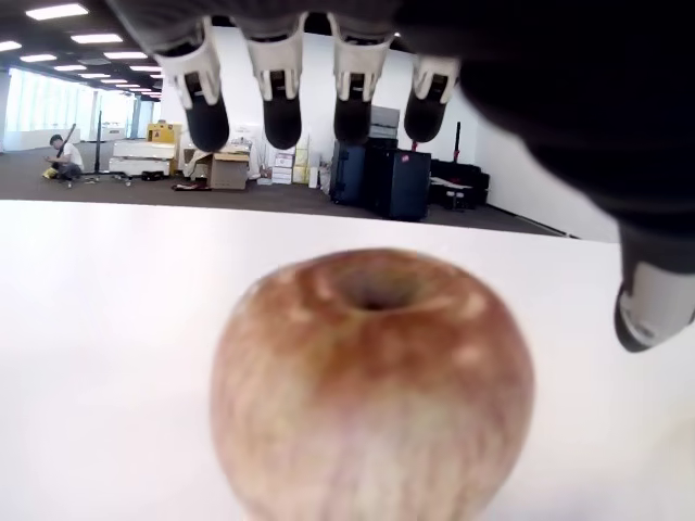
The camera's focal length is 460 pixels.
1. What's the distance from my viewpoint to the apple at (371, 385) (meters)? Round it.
Roughly 0.08 m.
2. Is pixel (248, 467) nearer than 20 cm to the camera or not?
Yes.
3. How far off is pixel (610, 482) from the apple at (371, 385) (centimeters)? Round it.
Roughly 12 cm.
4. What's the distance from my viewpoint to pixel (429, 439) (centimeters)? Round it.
Roughly 7 cm.
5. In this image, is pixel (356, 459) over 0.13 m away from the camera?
No.
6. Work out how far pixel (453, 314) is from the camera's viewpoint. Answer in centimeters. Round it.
Roughly 9 cm.
